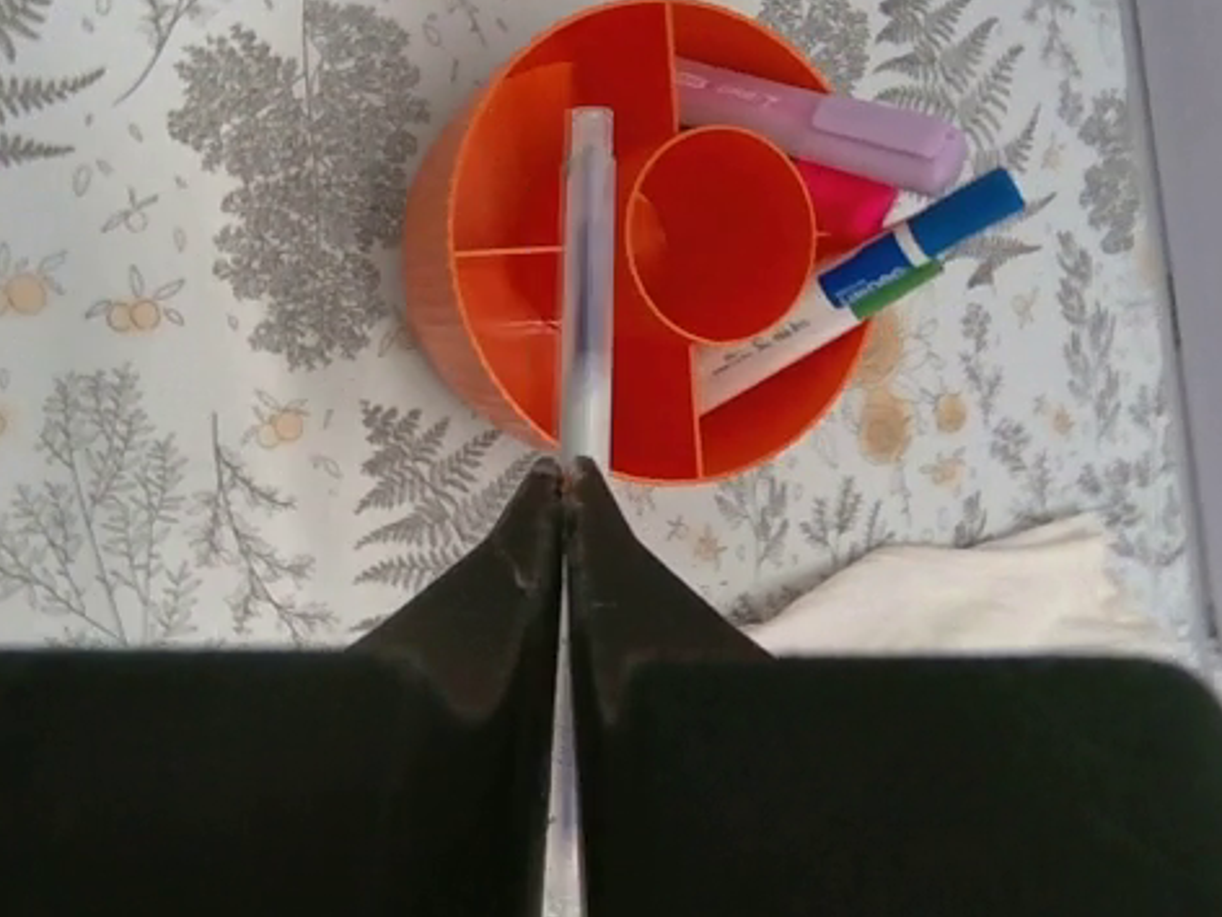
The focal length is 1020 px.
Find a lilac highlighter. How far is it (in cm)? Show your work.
Position in the image: (902, 148)
Opposite edges: (808, 159), (824, 94)
Span in the image = √((824 - 808)² + (159 - 94)²) = 67 px
Physical span ≈ 2.1 cm
Depth = focal length · physical span / span in the image = 1020 · 2.1 / 67 = 32.0 cm
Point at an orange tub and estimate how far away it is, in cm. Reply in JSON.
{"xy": [713, 205], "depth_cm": 32.7}
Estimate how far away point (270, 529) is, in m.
0.359
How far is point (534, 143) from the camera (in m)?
0.344
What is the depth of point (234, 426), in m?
0.354
